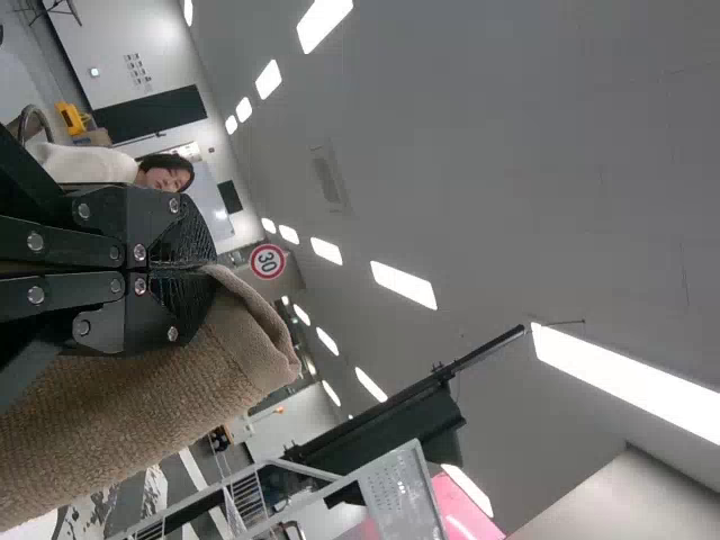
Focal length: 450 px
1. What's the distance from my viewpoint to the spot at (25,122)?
Approximately 1.70 m.
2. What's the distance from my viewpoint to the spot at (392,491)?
Approximately 1.22 m.
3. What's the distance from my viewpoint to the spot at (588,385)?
Approximately 2.43 m.
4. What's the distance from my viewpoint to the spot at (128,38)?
Approximately 6.51 m.
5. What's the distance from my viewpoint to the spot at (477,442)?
Approximately 4.05 m.
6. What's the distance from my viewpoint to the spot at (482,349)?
Approximately 2.17 m.
